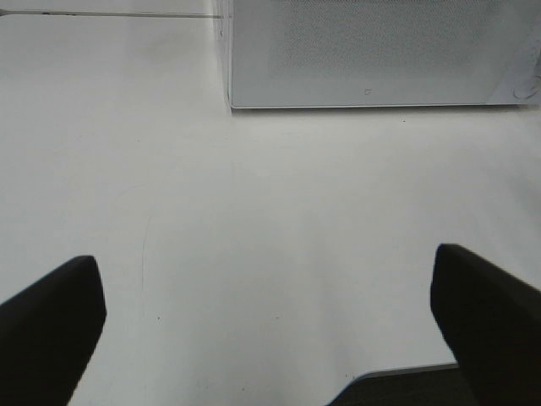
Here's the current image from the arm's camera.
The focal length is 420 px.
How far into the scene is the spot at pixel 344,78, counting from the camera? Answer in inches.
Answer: 20.8 inches
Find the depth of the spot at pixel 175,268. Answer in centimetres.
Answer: 39.9 centimetres
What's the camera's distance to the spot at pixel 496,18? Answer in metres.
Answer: 0.489 metres
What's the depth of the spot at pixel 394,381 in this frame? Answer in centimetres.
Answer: 35.0 centimetres
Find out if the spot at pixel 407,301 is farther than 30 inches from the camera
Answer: No
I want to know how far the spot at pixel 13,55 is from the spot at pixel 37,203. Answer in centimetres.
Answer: 29.4 centimetres
